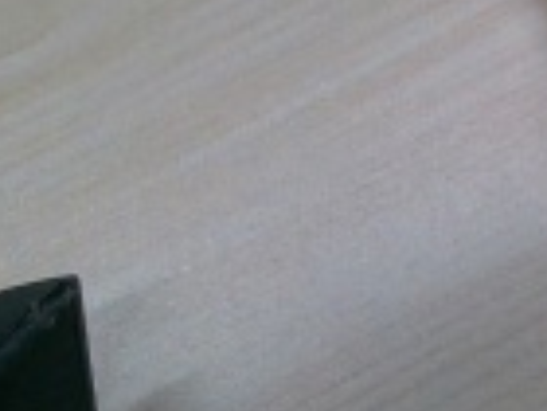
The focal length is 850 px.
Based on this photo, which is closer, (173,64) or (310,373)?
(310,373)

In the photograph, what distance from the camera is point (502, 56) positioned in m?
0.122

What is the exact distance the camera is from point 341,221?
0.113m

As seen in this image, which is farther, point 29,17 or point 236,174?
point 29,17

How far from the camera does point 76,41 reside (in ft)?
0.447

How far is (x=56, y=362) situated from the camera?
0.082 metres

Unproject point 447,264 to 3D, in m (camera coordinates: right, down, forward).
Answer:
(0.022, 0.007, 0.107)

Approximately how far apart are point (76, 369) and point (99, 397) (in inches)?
0.91

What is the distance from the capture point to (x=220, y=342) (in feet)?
0.352

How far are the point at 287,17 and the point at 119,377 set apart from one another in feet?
0.194

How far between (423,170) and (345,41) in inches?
1.00

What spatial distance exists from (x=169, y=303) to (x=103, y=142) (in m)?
0.028

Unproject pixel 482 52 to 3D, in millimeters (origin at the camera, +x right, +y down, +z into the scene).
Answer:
(31, -22, 123)

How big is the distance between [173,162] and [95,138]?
0.012 meters

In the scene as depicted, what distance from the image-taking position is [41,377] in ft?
0.261

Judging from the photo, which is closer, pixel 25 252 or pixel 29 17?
pixel 25 252

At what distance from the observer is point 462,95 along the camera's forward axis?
12.0cm

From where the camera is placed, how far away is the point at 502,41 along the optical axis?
0.123 m

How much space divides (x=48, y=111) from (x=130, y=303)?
0.034m

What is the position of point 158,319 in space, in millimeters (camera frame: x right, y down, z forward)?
(-14, 14, 110)

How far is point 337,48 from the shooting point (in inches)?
5.02
